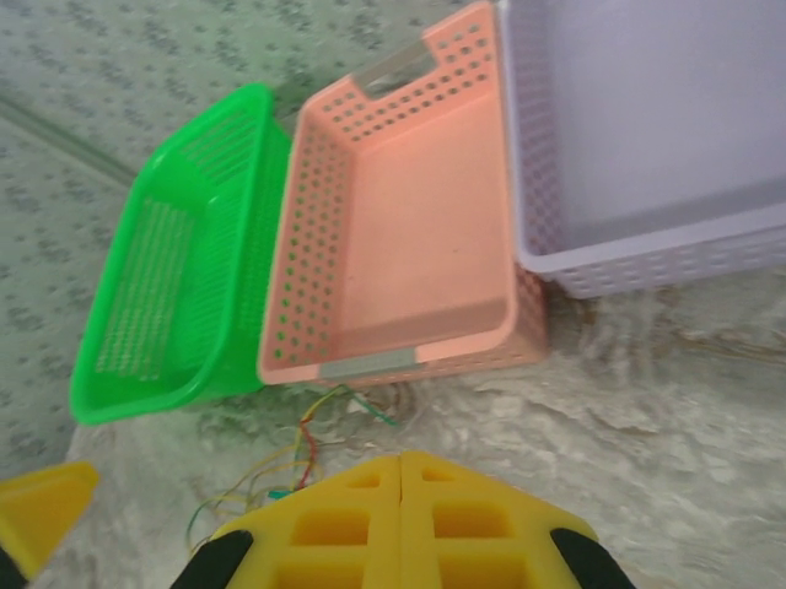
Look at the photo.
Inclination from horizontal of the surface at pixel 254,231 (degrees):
70°
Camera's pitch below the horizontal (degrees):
48°
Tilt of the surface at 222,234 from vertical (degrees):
88°
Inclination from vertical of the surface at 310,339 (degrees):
3°
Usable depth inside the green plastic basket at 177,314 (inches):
4 inches
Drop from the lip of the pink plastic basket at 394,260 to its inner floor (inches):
3 inches
